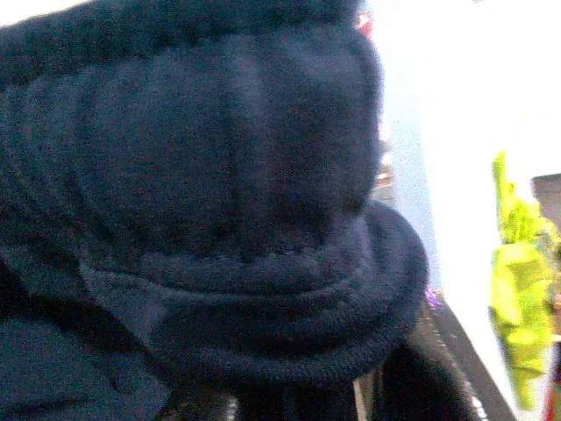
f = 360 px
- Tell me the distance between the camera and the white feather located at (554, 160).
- No white feather in view
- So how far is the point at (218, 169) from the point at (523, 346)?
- About 510 mm
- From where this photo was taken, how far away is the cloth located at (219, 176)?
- About 58 mm
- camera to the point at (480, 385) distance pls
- About 55 mm
